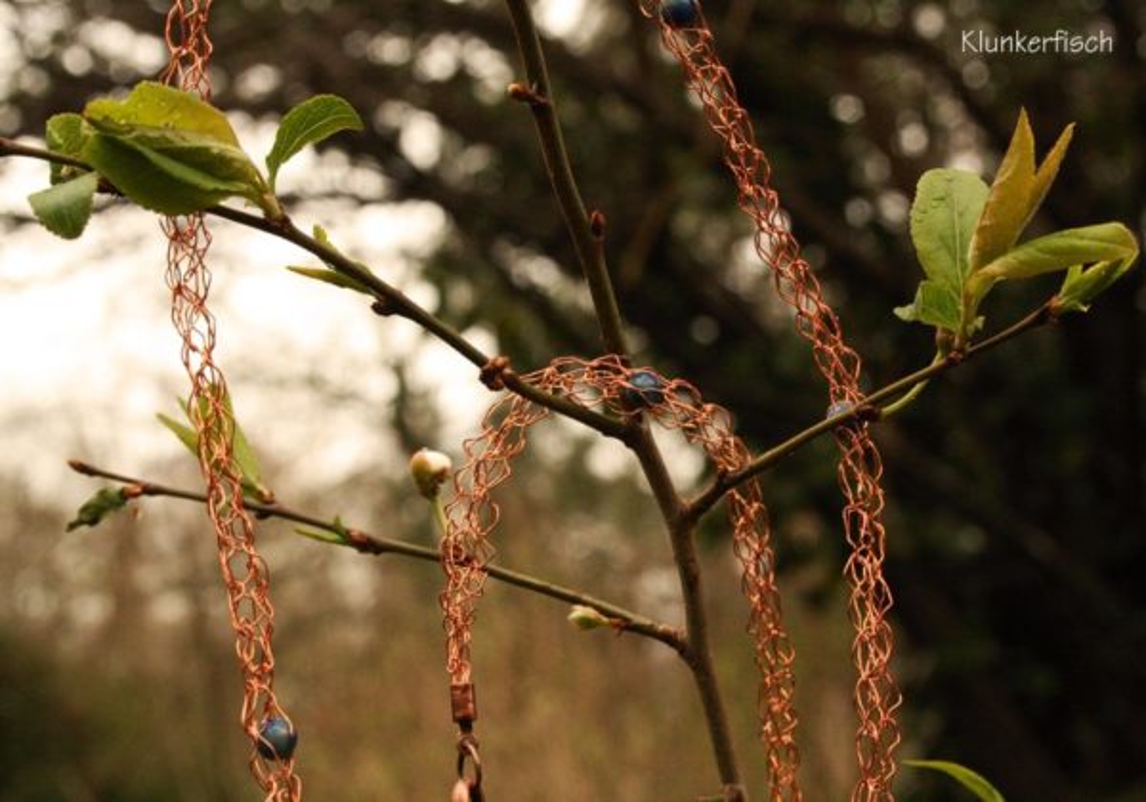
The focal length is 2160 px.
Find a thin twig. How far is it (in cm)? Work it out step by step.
Position in the image: (411, 552)
Opposite edges: (73, 461), (680, 633)
Apparent size = √((680 - 73)² + (633 - 461)²) = 631 px
Actual size ≈ 11.5 cm
Depth = focal length · actual size / apparent size = 2160 · 11.5 / 631 = 39.4 cm
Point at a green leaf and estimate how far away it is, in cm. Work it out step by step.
Position in the image: (170, 151)
Opposite edges: (84, 117), (275, 205)
Apparent size = √((275 - 84)² + (205 - 117)²) = 210 px
Actual size ≈ 3.4 cm
Depth = focal length · actual size / apparent size = 2160 · 3.4 / 210 = 35.0 cm
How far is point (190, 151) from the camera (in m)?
0.346
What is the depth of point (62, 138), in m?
0.358
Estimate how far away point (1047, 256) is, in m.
0.362
